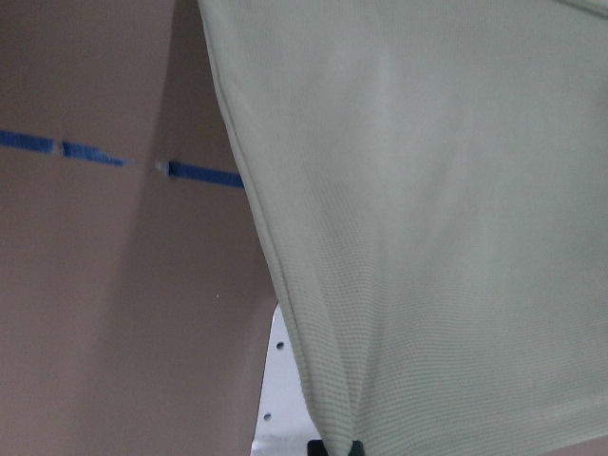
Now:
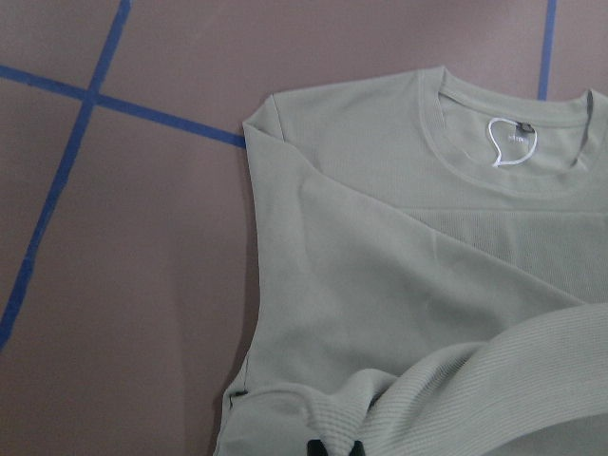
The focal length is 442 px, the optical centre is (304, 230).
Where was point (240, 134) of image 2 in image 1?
out of view
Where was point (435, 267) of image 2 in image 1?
out of view
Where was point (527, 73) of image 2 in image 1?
out of view
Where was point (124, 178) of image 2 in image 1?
out of view
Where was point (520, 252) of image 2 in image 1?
out of view
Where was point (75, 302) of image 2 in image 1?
out of view
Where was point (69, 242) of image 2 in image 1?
out of view
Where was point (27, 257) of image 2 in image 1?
out of view
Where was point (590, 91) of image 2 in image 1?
out of view
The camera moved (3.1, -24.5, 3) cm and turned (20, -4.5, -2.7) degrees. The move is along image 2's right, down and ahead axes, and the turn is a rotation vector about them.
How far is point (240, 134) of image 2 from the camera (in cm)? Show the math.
Same point in image 1: out of view, so can't triangulate
Estimated depth ≈ 38.0 cm
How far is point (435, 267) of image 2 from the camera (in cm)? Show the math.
Same point in image 1: out of view, so can't triangulate
Estimated depth ≈ 38.5 cm
